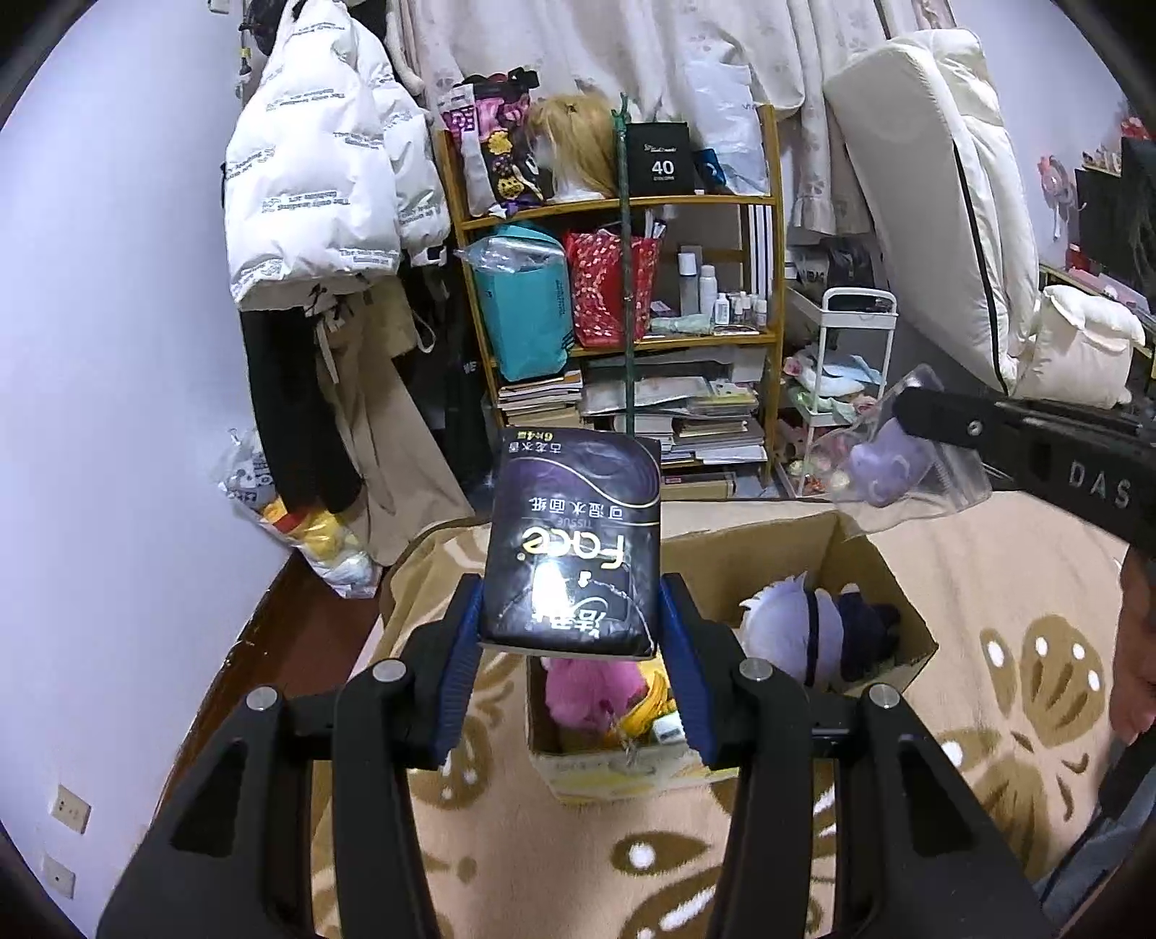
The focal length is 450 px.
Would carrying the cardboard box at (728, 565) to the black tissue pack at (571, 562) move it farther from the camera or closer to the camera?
closer
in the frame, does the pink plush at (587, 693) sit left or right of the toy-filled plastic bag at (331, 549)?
right
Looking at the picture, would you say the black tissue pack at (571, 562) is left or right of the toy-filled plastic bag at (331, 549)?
right
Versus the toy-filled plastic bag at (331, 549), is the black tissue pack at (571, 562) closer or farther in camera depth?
closer
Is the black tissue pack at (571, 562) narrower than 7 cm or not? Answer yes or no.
yes
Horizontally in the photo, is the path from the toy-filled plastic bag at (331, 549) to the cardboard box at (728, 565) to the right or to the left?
right
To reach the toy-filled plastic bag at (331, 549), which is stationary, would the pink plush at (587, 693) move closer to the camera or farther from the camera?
farther
